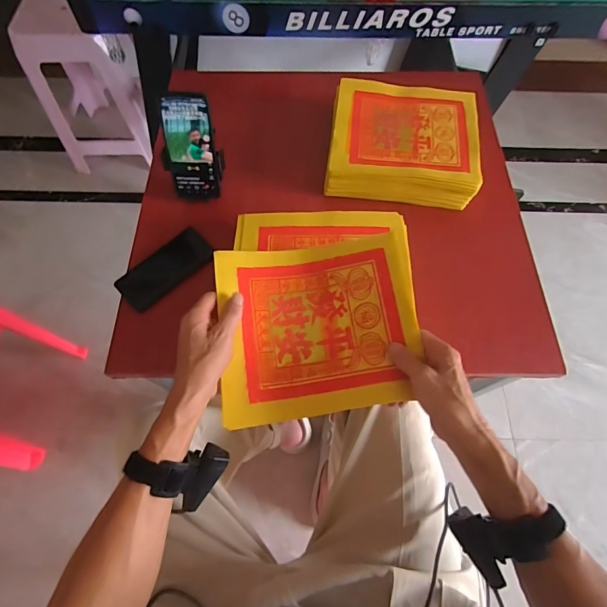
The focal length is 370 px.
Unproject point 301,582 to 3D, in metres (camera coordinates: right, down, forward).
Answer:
(-0.002, 0.336, 0.449)

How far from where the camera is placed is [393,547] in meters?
0.500

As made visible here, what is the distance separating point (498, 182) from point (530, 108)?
4.043 feet

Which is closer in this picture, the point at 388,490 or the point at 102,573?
the point at 102,573

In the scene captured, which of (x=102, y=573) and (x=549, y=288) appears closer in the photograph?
(x=102, y=573)

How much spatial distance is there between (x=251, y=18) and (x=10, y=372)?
1070mm

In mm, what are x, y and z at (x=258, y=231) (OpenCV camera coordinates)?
(-72, -114, 592)

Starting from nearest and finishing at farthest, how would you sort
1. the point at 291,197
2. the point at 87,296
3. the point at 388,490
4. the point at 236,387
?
the point at 236,387
the point at 388,490
the point at 291,197
the point at 87,296

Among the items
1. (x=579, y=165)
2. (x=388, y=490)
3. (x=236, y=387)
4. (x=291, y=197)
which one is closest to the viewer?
(x=236, y=387)

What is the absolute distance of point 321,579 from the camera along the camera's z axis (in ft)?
1.477

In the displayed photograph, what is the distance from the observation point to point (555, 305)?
1313 mm

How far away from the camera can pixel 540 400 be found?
3.626 ft

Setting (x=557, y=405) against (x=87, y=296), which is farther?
(x=87, y=296)

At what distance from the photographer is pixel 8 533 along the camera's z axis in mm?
942

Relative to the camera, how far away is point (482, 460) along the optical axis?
15.18 inches

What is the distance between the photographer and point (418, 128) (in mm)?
678

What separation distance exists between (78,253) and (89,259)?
0.285 ft

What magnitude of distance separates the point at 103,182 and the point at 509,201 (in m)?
1.383

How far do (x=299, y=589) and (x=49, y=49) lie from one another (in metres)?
1.448

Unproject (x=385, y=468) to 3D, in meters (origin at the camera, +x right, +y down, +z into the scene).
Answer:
(0.118, 0.238, 0.538)

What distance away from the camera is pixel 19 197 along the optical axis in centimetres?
139.0

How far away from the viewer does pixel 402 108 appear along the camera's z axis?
69.6cm

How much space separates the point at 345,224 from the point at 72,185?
1.227 m
